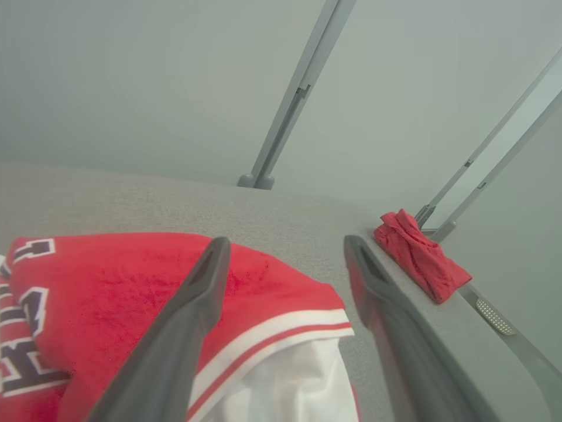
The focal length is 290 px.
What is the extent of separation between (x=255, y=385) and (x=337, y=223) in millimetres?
363

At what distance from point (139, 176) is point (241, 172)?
0.42m

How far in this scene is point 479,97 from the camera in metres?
1.04

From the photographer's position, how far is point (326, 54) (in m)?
0.68

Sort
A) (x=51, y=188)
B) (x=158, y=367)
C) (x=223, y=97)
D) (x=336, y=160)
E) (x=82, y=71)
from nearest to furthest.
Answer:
1. (x=158, y=367)
2. (x=51, y=188)
3. (x=82, y=71)
4. (x=223, y=97)
5. (x=336, y=160)

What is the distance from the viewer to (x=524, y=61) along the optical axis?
101.3 centimetres

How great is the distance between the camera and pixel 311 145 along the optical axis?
2.747 ft

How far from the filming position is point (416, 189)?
126.1cm

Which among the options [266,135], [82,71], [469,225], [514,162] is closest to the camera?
[82,71]

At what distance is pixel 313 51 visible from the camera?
660mm

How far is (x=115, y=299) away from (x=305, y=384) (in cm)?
9.8

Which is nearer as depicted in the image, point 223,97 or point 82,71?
point 82,71

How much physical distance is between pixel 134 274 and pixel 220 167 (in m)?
0.62

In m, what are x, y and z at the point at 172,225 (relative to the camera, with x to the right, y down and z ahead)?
(-0.111, 0.015, 0.301)

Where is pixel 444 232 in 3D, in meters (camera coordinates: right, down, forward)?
(0.755, 0.099, 1.303)

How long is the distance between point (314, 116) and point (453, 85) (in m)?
0.52

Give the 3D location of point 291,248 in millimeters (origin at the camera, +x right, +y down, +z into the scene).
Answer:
(13, 47, 358)

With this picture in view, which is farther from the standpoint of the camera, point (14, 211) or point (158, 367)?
point (14, 211)

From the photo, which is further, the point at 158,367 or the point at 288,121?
the point at 288,121

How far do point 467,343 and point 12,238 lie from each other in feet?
1.65

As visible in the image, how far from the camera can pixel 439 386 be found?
5.3cm

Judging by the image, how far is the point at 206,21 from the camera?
1.734ft

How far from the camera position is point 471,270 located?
1175 millimetres
